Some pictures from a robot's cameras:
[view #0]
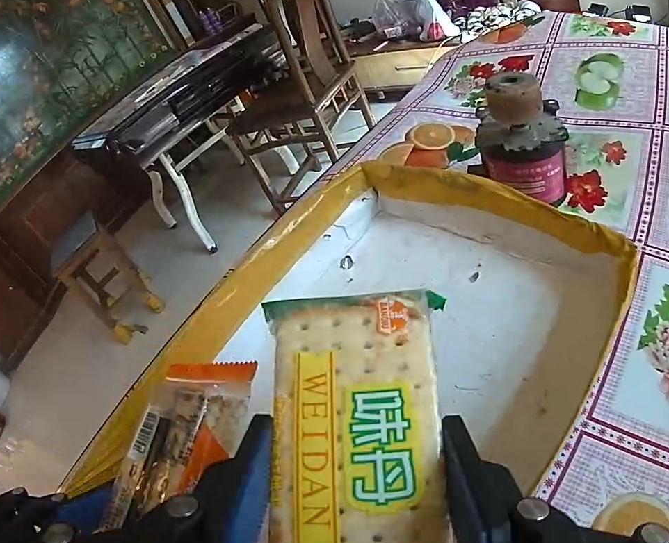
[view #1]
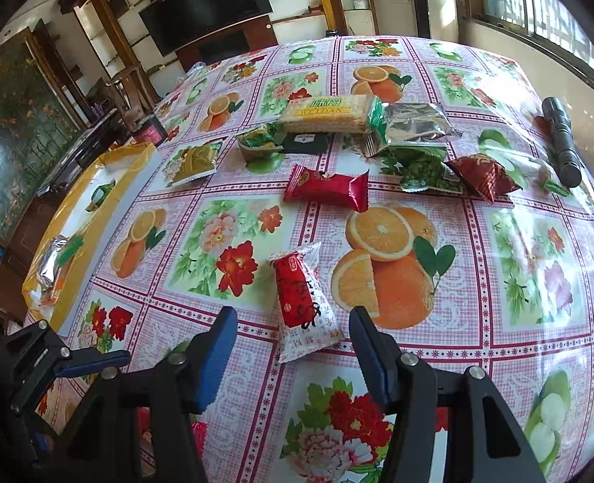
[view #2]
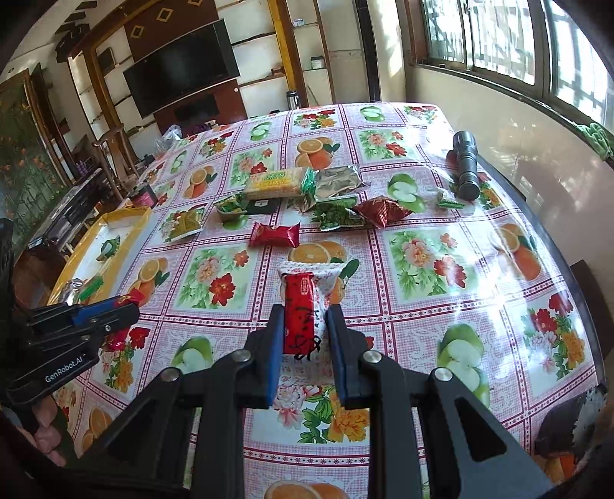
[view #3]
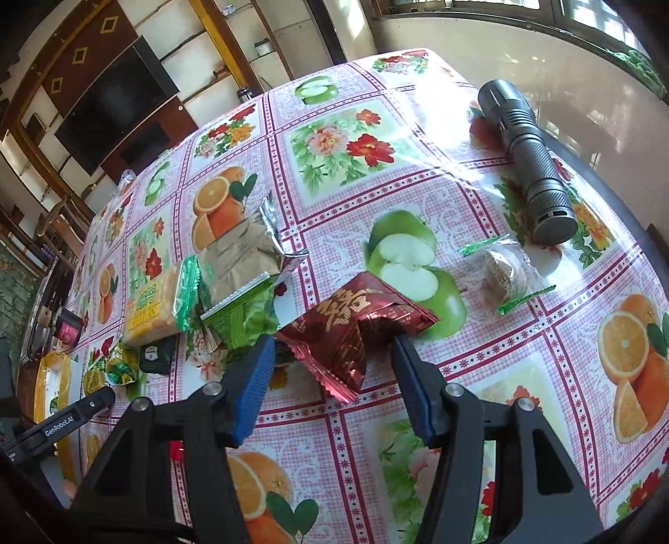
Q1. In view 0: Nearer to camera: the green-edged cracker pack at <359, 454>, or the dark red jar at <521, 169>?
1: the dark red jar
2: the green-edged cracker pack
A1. 2

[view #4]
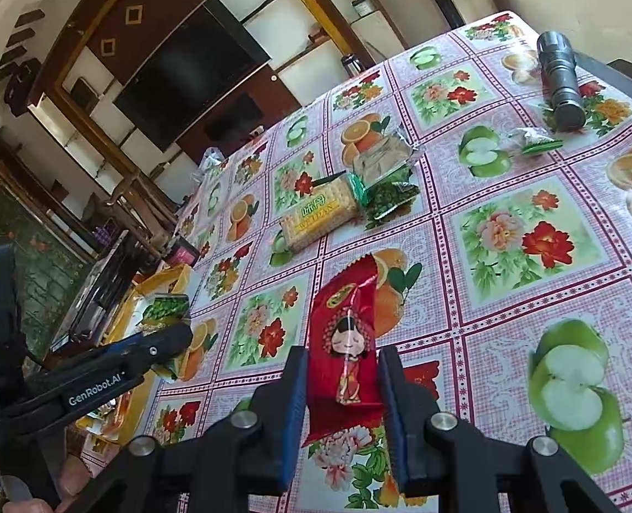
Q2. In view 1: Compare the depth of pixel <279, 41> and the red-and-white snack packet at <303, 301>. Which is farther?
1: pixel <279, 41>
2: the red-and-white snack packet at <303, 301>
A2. 1

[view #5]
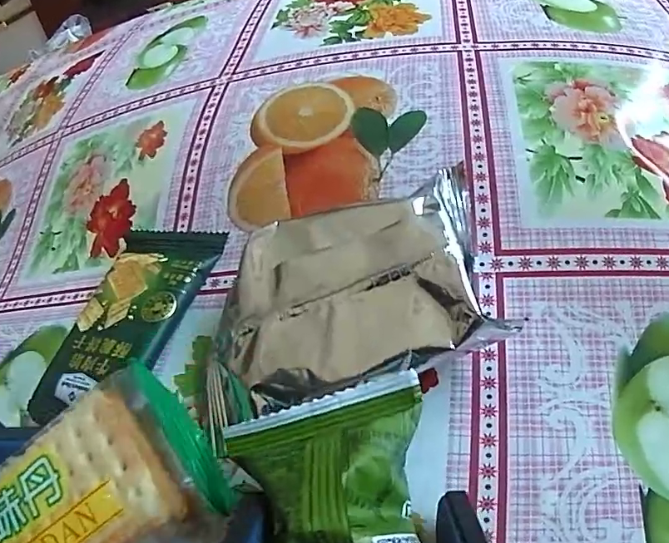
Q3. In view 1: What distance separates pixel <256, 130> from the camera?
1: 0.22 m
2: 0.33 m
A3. 1

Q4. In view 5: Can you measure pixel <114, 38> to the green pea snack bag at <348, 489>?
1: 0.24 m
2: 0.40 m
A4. 2

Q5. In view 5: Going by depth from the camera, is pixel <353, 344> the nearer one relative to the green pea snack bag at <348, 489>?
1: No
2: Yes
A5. 1

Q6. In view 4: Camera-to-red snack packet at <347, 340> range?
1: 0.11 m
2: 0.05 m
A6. 1

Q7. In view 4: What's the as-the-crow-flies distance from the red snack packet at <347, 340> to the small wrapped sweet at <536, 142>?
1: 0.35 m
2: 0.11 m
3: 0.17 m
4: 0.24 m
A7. 4

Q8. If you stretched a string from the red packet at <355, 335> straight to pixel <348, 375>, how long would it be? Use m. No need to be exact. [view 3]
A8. 0.02 m

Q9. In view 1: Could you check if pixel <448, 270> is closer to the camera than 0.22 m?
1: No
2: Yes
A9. 2

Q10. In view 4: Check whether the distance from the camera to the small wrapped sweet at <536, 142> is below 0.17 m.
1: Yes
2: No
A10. 2

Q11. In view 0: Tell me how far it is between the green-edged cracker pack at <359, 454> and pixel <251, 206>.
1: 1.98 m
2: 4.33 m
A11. 1

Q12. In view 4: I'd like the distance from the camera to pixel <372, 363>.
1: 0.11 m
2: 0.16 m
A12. 1

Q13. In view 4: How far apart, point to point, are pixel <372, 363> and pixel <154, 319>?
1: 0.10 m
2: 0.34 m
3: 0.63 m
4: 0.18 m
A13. 4

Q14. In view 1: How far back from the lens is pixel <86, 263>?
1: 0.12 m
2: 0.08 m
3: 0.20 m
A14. 3

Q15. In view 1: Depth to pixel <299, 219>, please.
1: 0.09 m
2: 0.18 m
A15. 2

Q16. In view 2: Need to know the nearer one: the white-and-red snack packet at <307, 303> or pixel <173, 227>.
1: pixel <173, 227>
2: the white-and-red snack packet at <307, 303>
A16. 2

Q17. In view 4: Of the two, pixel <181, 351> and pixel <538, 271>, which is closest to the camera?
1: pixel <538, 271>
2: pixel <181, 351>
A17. 1

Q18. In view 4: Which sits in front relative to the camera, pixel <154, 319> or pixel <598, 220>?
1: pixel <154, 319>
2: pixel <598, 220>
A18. 2

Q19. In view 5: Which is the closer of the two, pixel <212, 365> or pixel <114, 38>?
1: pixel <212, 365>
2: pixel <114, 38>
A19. 1

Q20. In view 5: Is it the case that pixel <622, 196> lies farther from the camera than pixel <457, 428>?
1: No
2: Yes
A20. 2

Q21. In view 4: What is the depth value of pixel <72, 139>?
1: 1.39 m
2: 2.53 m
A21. 2

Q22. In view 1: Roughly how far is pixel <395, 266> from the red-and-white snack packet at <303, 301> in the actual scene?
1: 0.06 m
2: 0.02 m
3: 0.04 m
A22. 1

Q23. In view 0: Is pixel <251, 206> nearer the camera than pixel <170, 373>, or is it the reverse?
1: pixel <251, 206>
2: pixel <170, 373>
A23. 2

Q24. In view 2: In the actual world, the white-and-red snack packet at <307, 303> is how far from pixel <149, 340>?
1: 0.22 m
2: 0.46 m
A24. 1

